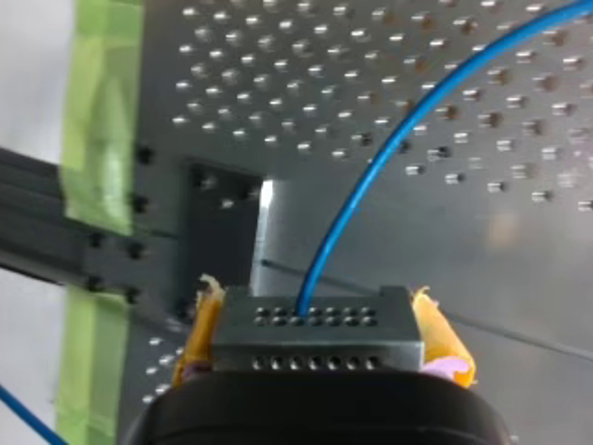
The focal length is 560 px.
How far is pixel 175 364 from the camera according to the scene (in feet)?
1.15

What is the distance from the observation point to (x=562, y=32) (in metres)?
0.25

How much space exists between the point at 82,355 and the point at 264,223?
0.17 meters

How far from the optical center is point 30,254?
387 mm

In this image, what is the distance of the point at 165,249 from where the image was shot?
343 mm

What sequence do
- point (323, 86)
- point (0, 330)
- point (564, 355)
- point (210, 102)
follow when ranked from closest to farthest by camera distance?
point (564, 355), point (323, 86), point (210, 102), point (0, 330)

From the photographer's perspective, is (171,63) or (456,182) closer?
(456,182)

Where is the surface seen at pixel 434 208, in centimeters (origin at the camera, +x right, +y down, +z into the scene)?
(6.9, -0.7, 27.9)

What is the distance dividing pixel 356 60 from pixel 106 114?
0.16m

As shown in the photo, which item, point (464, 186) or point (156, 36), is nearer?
point (464, 186)

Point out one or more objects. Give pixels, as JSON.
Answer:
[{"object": "blue cable", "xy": [378, 162]}, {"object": "grey perforated connector", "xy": [319, 332]}]

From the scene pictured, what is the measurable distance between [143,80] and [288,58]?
0.306ft

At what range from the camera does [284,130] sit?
0.998 feet

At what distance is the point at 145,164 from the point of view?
34.1 centimetres

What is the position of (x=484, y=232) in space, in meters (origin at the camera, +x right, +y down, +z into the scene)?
(0.092, 0.005, 0.271)

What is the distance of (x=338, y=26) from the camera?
0.28 meters

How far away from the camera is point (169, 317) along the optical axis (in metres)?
0.35
